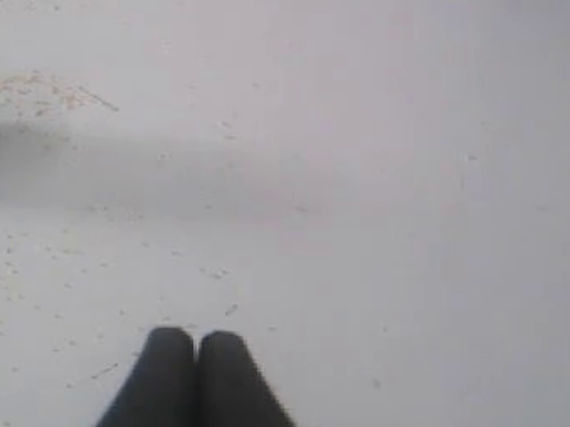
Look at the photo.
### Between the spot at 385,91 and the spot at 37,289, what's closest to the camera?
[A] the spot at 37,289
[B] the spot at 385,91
[A] the spot at 37,289

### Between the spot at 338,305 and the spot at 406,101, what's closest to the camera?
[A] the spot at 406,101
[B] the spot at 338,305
[B] the spot at 338,305

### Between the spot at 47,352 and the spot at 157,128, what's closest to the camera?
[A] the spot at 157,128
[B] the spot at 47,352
[B] the spot at 47,352

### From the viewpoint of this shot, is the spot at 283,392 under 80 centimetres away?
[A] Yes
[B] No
[A] Yes

